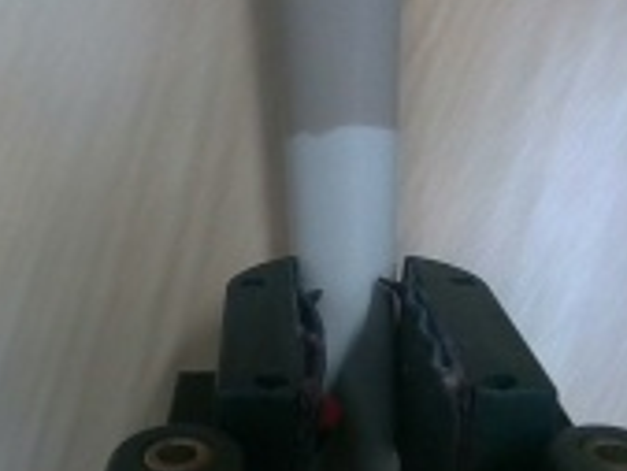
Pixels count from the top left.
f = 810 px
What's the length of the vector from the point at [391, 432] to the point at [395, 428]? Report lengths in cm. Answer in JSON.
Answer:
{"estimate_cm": 0.1}
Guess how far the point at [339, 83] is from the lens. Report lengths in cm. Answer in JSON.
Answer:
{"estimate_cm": 10.6}
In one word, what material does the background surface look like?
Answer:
Wood
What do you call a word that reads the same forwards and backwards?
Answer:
It is called a palindrome.
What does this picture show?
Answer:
A dark gripper's two jaws are on either side of a smooth cylindrical object that is darker grey at the top and paler below, seen against a pale, wood-grained surface.
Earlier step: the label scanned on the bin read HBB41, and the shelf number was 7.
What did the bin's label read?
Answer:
It read HBB41.
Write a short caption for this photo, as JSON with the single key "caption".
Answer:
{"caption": "Dark gripper jaws around a two-tone grey cylinder"}
